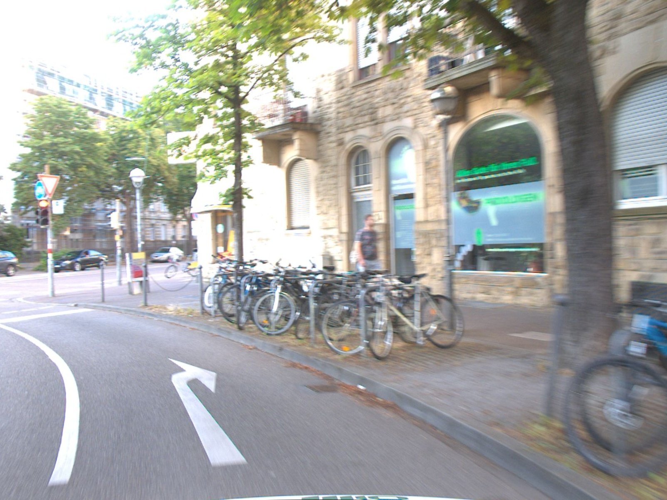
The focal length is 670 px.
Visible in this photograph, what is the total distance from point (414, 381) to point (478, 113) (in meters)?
8.42

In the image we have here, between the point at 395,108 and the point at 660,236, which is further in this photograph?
the point at 395,108

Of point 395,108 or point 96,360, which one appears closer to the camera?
point 96,360

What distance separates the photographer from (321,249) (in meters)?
19.1

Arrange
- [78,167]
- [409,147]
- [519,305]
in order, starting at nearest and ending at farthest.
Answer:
1. [519,305]
2. [409,147]
3. [78,167]

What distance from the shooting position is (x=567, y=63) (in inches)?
277

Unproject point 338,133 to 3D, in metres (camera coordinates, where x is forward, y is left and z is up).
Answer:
(18.39, -0.13, 3.04)

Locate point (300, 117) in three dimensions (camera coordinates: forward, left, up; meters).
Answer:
(18.56, 0.92, 3.48)

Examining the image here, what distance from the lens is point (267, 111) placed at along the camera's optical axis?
19.5 metres

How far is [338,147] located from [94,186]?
1771 inches

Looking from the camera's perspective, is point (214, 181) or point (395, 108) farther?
point (214, 181)

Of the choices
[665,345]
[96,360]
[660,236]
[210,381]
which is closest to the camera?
[665,345]

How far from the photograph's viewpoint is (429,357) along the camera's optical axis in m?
8.40

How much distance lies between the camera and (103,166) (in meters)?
58.9

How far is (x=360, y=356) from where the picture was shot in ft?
28.5

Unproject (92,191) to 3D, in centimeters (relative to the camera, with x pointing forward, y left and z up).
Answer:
(5501, 1985, 457)

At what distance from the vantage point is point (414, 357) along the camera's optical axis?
8.42 meters

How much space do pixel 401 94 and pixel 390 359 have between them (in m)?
9.37

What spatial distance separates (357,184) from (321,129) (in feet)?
6.19

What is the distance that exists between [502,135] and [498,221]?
235 centimetres

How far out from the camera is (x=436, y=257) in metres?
15.4

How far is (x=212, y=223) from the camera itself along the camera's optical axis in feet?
75.9

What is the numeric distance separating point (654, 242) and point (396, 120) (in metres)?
7.54
